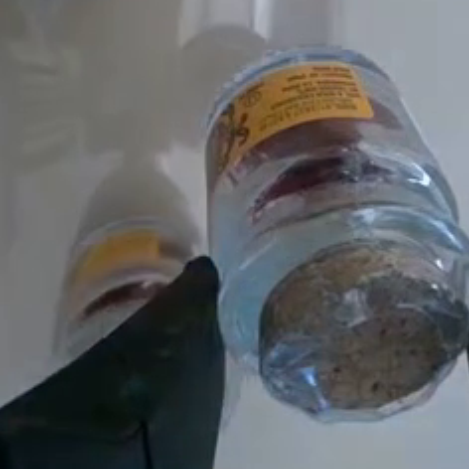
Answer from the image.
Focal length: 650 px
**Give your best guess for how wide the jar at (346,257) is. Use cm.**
about 3.6 cm

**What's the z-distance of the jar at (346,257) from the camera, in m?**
about 0.084 m

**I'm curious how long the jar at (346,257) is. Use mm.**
about 62 mm

